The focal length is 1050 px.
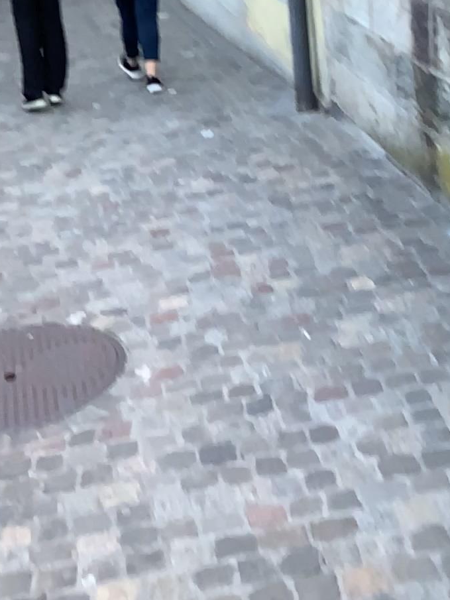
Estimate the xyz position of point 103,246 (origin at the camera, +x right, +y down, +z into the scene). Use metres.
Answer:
(-0.50, -0.22, 4.37)

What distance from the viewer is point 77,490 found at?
8.97 ft

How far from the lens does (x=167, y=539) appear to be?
2490 millimetres

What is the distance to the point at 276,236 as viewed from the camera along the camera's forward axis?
4184mm

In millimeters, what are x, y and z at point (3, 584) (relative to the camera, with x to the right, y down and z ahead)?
(-485, 618, 2420)

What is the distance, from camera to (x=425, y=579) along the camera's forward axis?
2.24m

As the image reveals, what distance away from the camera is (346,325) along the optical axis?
11.1 ft

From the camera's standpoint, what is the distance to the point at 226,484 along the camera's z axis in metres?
2.67

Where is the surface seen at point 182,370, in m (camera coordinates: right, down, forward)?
(-0.13, 0.21, 3.28)

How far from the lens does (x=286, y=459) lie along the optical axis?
8.96 ft

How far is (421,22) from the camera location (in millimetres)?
4126

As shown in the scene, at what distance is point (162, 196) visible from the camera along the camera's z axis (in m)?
4.83
